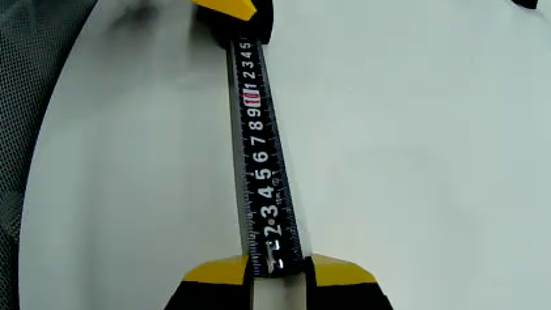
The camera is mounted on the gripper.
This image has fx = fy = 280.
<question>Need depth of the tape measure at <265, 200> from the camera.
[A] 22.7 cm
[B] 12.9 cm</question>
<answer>[B] 12.9 cm</answer>
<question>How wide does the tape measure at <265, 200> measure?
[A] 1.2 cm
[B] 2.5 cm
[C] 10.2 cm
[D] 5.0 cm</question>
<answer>[B] 2.5 cm</answer>
